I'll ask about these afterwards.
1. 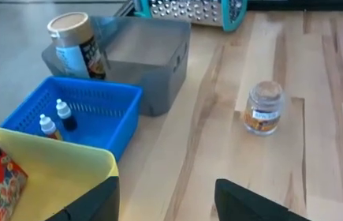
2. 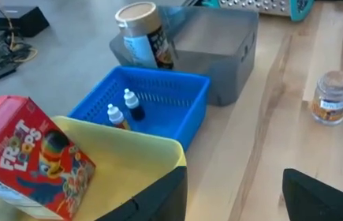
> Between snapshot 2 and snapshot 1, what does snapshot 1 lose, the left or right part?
left
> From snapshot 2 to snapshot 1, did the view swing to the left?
no
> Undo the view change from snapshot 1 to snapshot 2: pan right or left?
right
